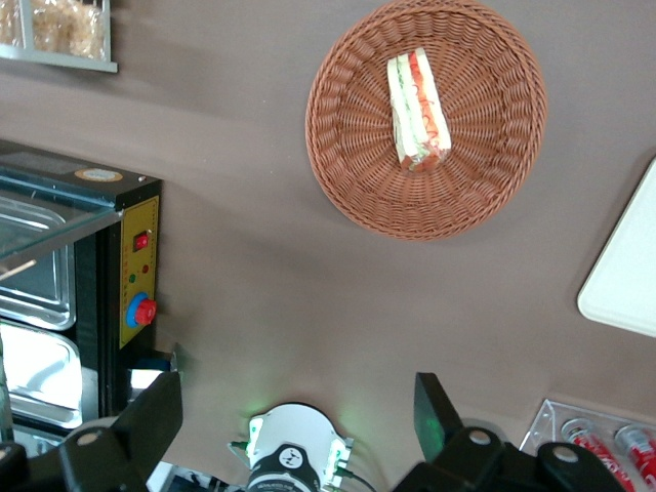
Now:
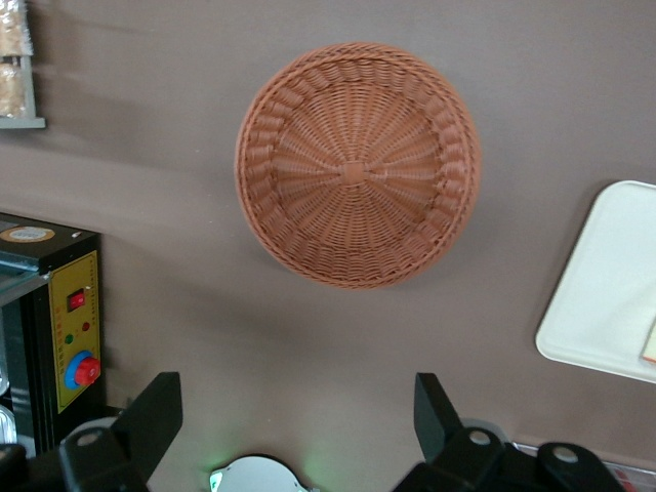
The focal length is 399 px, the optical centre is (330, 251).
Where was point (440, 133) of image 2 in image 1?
[505, 91]
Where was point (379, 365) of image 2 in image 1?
[423, 319]
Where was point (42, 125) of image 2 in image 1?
[115, 70]
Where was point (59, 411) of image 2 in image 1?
[120, 347]
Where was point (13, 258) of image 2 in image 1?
[92, 194]
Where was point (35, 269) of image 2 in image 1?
[111, 205]
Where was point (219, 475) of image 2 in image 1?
[259, 420]
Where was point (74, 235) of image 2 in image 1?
[140, 179]
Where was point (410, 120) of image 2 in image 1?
[477, 77]
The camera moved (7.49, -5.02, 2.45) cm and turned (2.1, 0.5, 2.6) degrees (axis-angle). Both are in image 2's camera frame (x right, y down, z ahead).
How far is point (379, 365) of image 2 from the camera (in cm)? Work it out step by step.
In image 1: (423, 319)
Lens distortion: small
With the camera's turn undone = (423, 319) rotated by (-2.1, -0.5, -2.6) degrees = (423, 330)
Parallax in x = 423 - 379 = 44 px
Pixels from centre = 423 - 330 = 93 px
Depth = (focal length * move right - pixels from centre * move ahead) / parallax = (399 * 7.49 - 93 * 2.45) / 44 = (2988.51 - 227.85) / 44 = 2760.66 / 44 = 62.7 cm
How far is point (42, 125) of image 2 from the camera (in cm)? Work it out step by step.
In image 1: (115, 70)
Lens distortion: small
With the camera's turn undone = (115, 70) rotated by (-2.1, -0.5, -2.6) degrees = (106, 96)
Parallax in x = 106 - 42 = 64 px
Pixels from centre = 106 - 330 = -224 px
Depth = (focal length * move right - pixels from centre * move ahead) / parallax = (399 * 7.49 - (-224) * 2.45) / 64 = (2988.51 - (-548.8)) / 64 = 3537.31 / 64 = 55.3 cm
